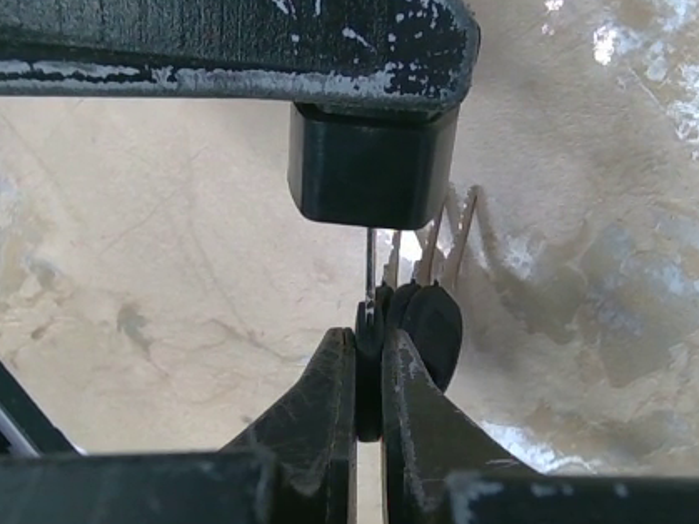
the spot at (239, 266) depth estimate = 24 cm.
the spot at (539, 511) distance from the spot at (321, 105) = 7 cm.
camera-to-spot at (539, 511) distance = 3 cm.
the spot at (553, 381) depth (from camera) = 19 cm.
